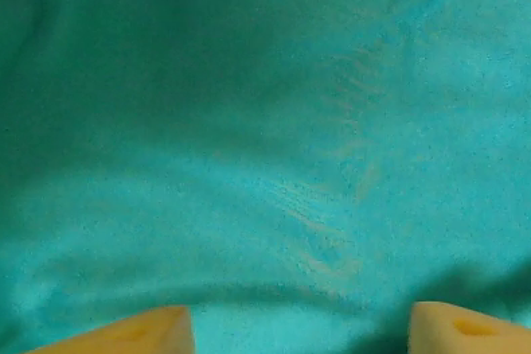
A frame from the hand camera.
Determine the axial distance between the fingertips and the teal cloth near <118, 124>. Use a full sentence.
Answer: For the fingertips to be even with the teal cloth near <118, 124>, the arm must advance 5 cm.
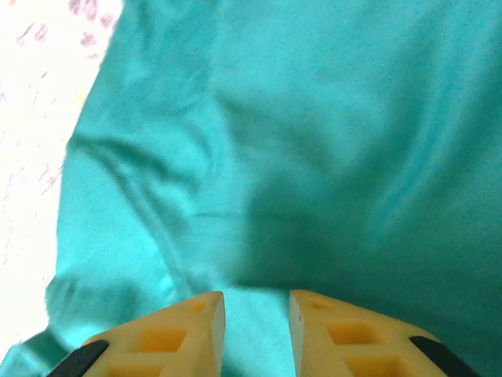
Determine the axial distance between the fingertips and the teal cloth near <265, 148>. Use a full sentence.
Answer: For the fingertips to be even with the teal cloth near <265, 148>, the arm must advance 4 cm.
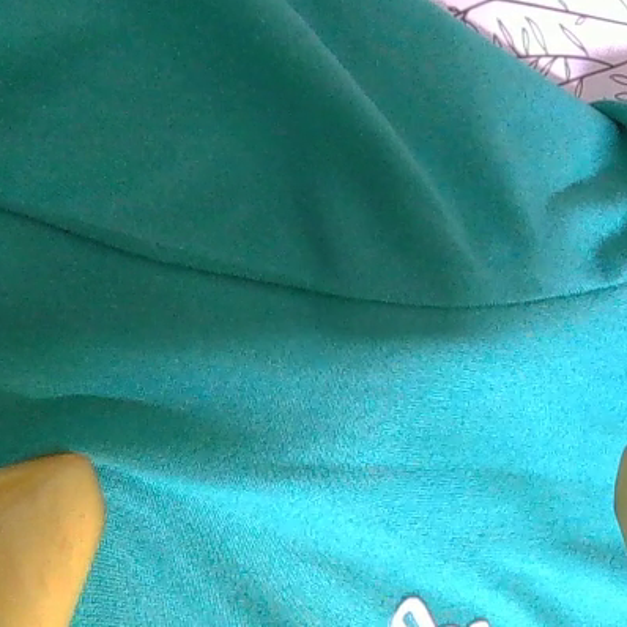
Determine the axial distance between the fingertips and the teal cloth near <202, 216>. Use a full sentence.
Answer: For the fingertips to be even with the teal cloth near <202, 216>, the arm must advance 2 cm.
